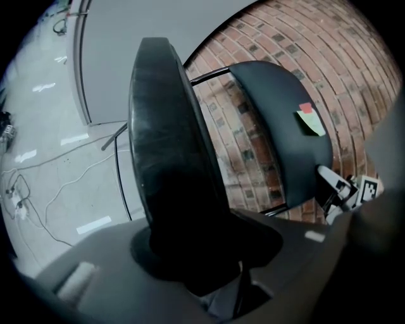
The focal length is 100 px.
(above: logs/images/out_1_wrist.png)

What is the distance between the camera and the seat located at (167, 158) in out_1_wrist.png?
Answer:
3.0 inches
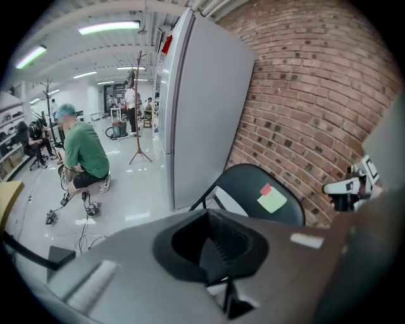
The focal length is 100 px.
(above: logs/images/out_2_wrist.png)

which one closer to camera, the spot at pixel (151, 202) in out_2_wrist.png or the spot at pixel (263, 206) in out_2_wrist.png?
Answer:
the spot at pixel (263, 206) in out_2_wrist.png
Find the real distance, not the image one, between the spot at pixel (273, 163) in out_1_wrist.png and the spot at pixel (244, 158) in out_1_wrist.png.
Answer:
4.3 inches
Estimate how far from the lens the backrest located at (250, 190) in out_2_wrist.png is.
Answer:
14.2 inches
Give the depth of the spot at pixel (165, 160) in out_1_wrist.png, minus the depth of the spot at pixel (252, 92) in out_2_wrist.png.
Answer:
-20.5 inches
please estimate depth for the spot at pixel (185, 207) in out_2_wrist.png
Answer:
38.0 inches
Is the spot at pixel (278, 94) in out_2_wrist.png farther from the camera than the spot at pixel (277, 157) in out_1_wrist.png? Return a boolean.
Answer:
true
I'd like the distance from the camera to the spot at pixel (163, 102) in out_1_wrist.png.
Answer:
3.2 inches
